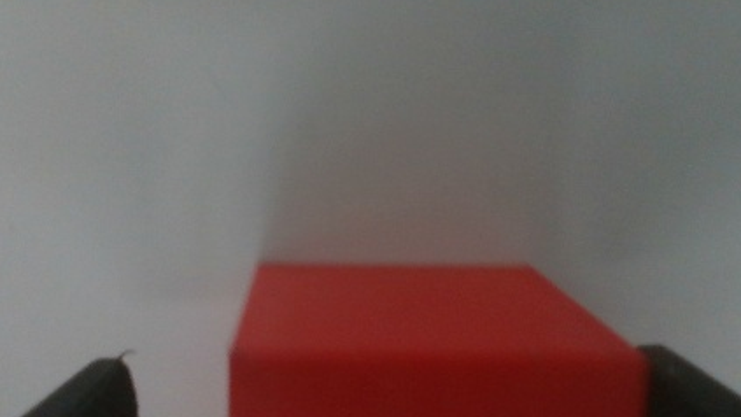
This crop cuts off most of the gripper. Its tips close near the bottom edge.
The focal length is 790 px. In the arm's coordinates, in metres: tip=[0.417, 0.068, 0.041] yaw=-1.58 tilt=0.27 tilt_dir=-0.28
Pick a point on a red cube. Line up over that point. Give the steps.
Red cube: pixel (430, 396)
Spot straight below the gripper: (383, 406)
Error right in the picture ≈ 0.005 m
Error up in the picture ≈ 0.006 m
Picture right, in the arm's axes = (cos(yaw), sin(yaw)) = (cos(-1.58), sin(-1.58)) = (-0.009, -1.000)
Picture up, in the arm's axes = (-sin(yaw), cos(yaw)) = (1.000, -0.009)
Move = error right × picture right + error up × picture up = 0.005 × (-0.009, -1.000) + 0.006 × (1.000, -0.009) = (0.006, -0.005) m
Goal = tip + move = (0.417, 0.068) + (0.006, -0.005) = (0.423, 0.063) m
Distance to move = √(0.006² + (-0.005)²) = 0.008 m
Lined up before the move (within 0.02 m)? 0.008 < 0.02, so yes
